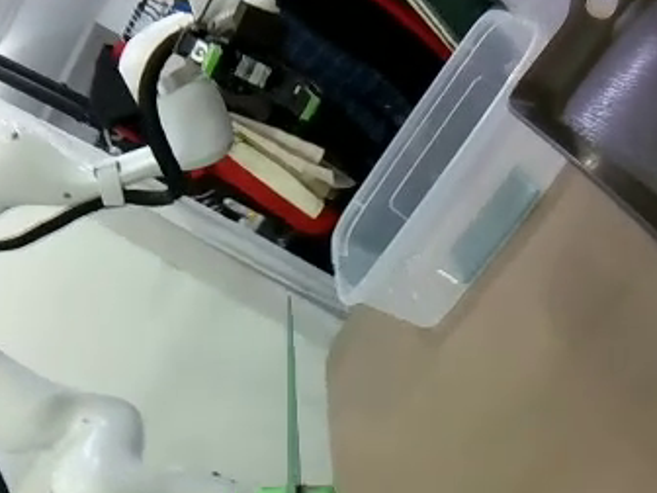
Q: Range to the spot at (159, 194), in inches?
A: ~32.1 inches.
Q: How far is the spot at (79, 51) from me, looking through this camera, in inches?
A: ~231.6 inches.
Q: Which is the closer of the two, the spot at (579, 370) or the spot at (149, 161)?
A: The spot at (579, 370).
